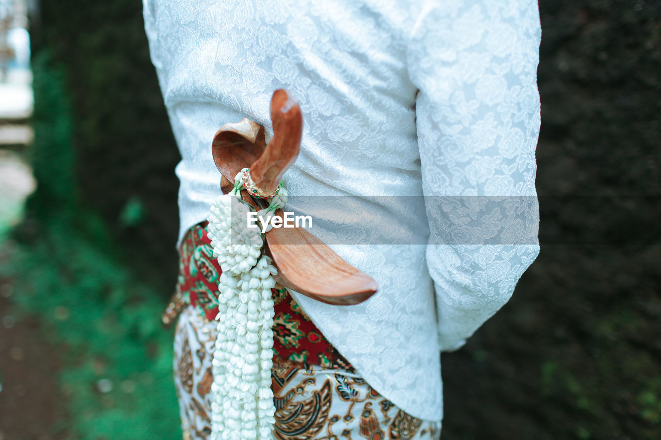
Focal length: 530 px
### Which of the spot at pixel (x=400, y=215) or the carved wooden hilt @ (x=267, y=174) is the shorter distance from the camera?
The carved wooden hilt @ (x=267, y=174) is closest.

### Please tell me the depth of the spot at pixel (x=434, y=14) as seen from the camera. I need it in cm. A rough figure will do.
Depth: 55 centimetres.

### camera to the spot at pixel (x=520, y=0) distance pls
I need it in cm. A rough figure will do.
Somewhere near 57 centimetres.

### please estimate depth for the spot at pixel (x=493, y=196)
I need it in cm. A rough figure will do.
Its depth is about 61 centimetres.

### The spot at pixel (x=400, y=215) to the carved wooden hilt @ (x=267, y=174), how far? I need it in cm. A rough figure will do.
They're about 21 centimetres apart.

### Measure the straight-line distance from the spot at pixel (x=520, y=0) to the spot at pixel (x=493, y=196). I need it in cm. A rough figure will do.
Around 21 centimetres, point to point.

